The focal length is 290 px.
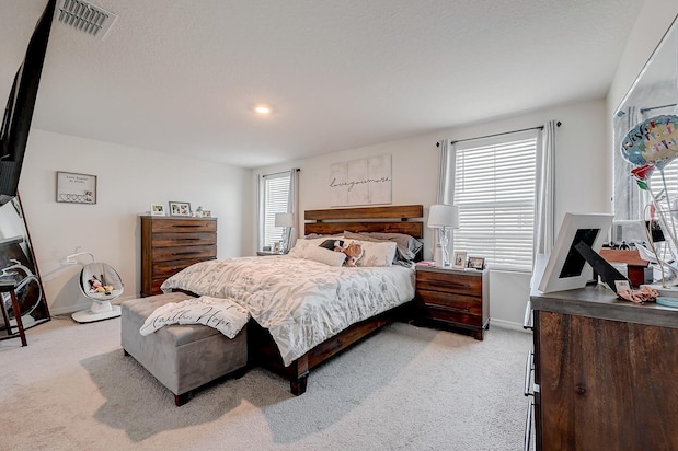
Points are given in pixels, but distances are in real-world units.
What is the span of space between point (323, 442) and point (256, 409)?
0.51 metres

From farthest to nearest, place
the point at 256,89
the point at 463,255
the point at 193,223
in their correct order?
1. the point at 193,223
2. the point at 463,255
3. the point at 256,89

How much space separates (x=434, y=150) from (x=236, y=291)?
9.70 feet

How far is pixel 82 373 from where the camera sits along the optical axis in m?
2.28

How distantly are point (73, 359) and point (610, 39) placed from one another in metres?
4.77

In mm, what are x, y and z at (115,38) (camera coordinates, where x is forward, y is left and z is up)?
(1950, 1475, 1234)

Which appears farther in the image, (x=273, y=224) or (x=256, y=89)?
(x=273, y=224)

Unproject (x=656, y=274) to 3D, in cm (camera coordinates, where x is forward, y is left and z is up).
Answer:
(123, -134, -20)

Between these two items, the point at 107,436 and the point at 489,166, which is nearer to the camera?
the point at 107,436

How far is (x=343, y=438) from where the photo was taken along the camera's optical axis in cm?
161

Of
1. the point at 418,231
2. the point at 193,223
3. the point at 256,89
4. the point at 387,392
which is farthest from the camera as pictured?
the point at 193,223

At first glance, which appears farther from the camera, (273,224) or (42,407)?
(273,224)

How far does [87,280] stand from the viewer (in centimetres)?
370

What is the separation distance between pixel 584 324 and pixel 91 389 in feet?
9.42

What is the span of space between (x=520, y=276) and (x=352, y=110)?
8.58 feet

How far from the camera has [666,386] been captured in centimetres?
76

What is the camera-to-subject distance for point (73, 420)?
5.70ft

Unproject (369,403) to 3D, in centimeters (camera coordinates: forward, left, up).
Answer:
(193, -20, -117)

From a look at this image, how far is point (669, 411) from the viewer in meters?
0.75

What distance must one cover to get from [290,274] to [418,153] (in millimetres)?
2509

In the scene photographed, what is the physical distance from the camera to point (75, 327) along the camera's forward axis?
3321mm

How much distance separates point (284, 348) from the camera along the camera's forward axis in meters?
1.91

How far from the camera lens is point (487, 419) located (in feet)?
5.80
